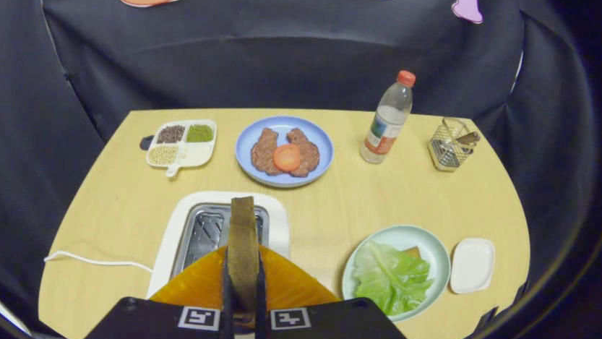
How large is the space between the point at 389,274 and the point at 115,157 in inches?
24.22

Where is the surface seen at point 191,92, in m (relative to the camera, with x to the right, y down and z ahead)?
(-0.330, -0.269, 0.620)

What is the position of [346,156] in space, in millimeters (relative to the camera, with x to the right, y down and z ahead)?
(103, -31, 517)

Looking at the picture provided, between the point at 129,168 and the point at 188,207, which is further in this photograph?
the point at 129,168

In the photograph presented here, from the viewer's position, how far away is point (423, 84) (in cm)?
72.1

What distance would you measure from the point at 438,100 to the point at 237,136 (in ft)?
2.634

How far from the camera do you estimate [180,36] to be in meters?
0.473

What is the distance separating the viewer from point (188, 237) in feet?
0.630

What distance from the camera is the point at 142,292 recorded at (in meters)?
0.250

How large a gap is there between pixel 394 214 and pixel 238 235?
0.370 meters

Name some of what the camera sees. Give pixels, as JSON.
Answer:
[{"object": "water bottle", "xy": [388, 121]}]

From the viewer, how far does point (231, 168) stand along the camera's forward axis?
44.8 cm

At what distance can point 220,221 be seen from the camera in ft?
0.730

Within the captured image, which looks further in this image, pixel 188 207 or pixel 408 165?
pixel 408 165

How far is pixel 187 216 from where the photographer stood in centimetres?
20.5

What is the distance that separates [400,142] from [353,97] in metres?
0.267

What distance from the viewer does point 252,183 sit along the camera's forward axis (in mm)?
430
